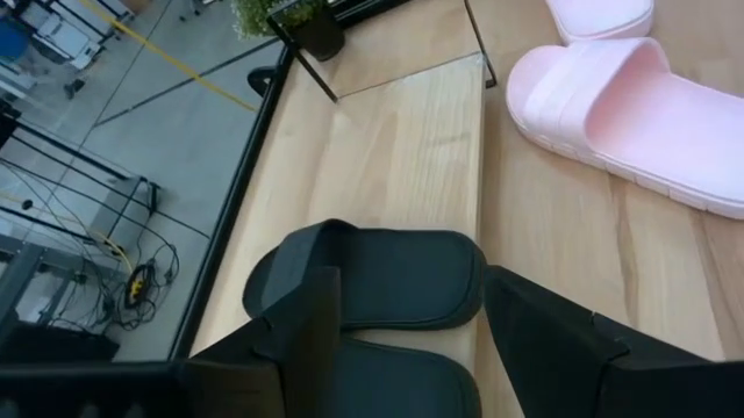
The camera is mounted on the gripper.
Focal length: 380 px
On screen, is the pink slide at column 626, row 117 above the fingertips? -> yes
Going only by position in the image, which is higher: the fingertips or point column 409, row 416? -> the fingertips
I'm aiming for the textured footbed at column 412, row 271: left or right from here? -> right
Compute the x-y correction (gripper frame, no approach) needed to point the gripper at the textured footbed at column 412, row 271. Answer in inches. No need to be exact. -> right 1, down 3
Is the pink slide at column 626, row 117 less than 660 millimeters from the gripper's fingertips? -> yes
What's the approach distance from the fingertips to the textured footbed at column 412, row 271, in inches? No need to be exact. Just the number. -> 6
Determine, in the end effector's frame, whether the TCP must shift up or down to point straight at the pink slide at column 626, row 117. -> up
